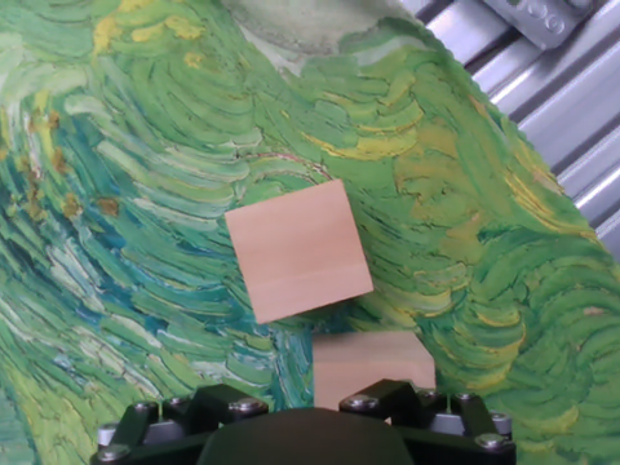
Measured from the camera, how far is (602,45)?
343mm

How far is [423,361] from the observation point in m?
0.29

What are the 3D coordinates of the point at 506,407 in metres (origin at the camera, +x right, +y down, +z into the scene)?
(0.118, 0.104, 0.350)

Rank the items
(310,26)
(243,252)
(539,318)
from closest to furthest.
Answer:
(243,252) → (310,26) → (539,318)

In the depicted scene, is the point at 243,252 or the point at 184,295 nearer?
the point at 243,252

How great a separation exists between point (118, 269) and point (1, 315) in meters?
0.07

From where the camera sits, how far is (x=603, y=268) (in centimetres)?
34.7

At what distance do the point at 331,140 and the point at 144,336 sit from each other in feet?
0.52

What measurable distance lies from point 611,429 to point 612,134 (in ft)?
0.58

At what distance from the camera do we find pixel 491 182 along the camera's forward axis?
13.51 inches

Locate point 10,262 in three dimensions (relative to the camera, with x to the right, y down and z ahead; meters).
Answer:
(-0.173, 0.017, 0.340)

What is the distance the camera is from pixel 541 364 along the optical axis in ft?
1.15

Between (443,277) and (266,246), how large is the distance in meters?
0.12

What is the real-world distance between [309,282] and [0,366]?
0.20 m

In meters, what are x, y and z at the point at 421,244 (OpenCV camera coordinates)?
(0.066, 0.007, 0.344)

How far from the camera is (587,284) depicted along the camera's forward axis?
1.140 feet

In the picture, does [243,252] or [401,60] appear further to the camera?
[401,60]

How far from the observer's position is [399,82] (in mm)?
334

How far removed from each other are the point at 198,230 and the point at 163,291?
0.134ft

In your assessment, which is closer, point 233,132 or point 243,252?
point 243,252

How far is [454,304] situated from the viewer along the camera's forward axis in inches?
13.64

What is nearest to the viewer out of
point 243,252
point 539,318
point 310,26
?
point 243,252

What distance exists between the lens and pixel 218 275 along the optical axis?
0.34m
